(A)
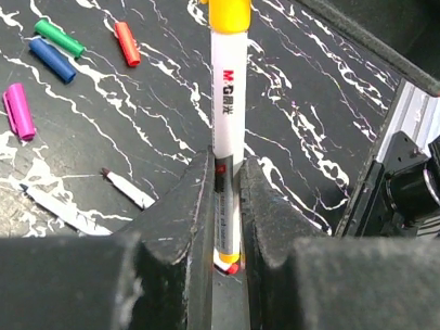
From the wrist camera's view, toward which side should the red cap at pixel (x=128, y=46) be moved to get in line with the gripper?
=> Right
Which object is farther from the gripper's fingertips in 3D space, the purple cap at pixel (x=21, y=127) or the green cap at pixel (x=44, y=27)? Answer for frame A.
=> The green cap
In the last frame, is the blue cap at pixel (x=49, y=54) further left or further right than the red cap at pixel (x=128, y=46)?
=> Left
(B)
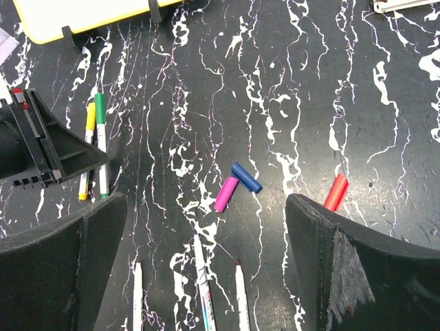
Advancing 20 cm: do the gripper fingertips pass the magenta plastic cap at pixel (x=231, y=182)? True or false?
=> True
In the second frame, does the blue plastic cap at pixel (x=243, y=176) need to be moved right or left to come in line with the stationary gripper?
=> Left
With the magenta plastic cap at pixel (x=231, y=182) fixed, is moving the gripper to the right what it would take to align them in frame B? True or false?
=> True
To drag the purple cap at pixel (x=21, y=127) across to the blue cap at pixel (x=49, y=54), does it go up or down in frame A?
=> Up
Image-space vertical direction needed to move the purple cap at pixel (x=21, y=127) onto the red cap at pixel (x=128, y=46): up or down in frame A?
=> Up
